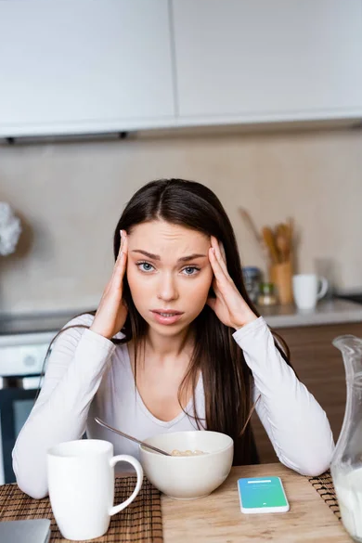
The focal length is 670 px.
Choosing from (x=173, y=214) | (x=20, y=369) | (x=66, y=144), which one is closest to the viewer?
(x=173, y=214)

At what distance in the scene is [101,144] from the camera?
274 centimetres

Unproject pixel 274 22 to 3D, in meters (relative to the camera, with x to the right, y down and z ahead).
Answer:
(0.34, -0.92, 2.45)

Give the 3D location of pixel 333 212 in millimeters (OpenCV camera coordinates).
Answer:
(652, -254, 2841)

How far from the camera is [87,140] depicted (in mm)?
2731

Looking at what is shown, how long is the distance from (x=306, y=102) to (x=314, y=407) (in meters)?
1.62

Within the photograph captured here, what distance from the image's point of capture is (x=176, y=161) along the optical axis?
2.76 m

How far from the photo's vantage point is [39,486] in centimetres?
100

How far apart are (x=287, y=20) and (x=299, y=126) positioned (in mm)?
423

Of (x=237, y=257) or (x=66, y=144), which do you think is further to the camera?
(x=66, y=144)

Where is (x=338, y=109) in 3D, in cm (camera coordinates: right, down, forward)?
(59, -61, 250)

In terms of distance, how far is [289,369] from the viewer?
3.74ft

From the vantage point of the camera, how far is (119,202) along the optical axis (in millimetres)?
2735

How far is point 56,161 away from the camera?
107 inches

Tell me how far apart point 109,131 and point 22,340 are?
821mm

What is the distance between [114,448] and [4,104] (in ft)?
4.94

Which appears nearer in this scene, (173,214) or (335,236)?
(173,214)

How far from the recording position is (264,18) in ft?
8.01

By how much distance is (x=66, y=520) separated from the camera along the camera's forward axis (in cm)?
82

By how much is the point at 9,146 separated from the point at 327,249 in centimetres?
139

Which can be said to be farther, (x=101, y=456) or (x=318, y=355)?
(x=318, y=355)

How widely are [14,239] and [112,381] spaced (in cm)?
122

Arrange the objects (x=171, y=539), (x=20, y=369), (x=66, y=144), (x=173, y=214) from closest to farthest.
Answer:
1. (x=171, y=539)
2. (x=173, y=214)
3. (x=20, y=369)
4. (x=66, y=144)
